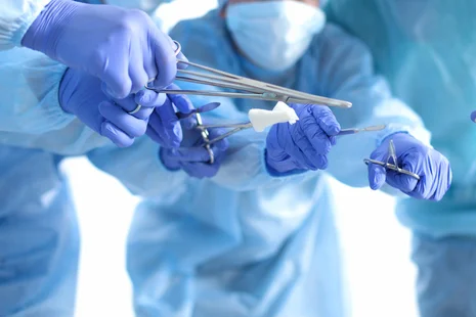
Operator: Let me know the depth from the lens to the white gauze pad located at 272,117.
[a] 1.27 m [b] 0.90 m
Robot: a
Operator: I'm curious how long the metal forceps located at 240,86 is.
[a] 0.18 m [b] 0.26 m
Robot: b
